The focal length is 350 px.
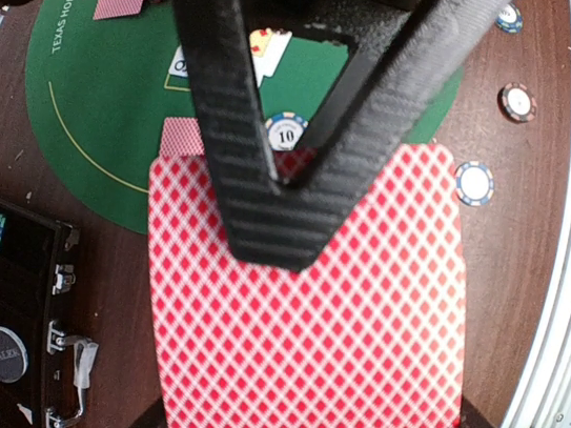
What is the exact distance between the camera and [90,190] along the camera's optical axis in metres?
0.29

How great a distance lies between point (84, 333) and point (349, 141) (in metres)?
0.34

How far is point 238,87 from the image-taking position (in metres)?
0.05

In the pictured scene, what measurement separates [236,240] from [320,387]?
1.29 inches

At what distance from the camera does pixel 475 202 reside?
0.910 feet

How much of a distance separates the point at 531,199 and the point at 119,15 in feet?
1.47

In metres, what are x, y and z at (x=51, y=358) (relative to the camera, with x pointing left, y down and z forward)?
(0.217, 0.131, 0.258)

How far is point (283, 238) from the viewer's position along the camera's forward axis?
0.06m

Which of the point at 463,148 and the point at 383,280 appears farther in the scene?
the point at 463,148

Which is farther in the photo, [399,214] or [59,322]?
[59,322]

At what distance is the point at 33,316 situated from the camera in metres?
0.26

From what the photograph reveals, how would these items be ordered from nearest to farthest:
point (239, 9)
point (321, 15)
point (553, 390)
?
point (239, 9) < point (321, 15) < point (553, 390)

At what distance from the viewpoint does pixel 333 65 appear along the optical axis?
0.947 ft

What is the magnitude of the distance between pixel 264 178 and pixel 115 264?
28.5 cm

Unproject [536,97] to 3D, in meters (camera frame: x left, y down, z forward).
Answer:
(-0.252, -0.119, 0.280)

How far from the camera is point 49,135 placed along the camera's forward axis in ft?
0.99

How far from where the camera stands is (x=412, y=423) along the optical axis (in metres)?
0.06

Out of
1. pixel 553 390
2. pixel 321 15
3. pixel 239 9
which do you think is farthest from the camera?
pixel 553 390

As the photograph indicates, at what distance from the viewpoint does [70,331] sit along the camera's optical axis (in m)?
0.27

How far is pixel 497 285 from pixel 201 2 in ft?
1.06

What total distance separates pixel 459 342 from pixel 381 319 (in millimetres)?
18

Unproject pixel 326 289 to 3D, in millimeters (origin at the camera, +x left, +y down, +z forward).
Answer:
(-7, 14, 64)

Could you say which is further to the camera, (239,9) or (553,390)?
(553,390)
